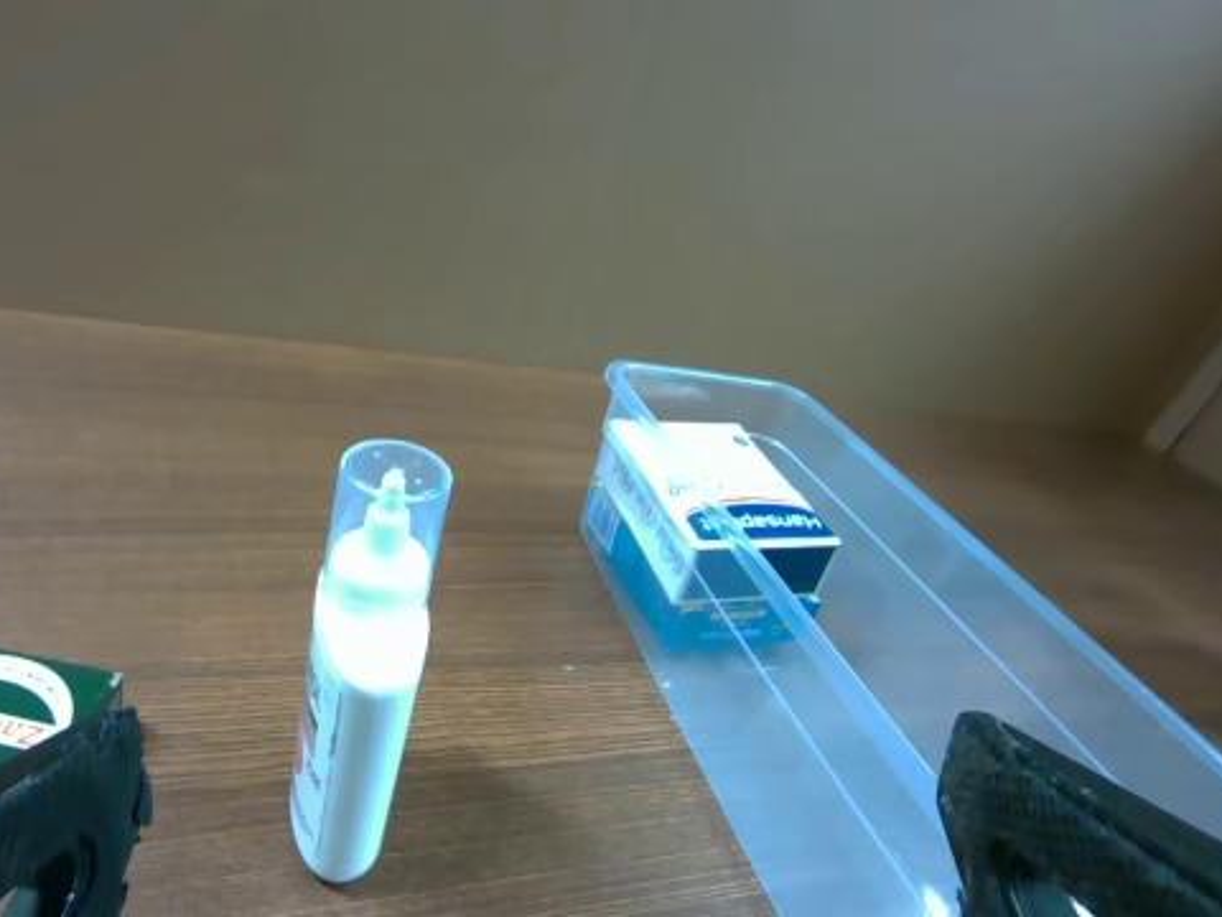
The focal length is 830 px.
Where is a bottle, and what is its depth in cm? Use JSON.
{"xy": [365, 676], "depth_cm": 21.4}
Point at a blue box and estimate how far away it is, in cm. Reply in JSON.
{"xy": [714, 520], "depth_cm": 32.9}
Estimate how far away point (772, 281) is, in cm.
69.2
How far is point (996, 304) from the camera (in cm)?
77.8
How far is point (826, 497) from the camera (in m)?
0.46
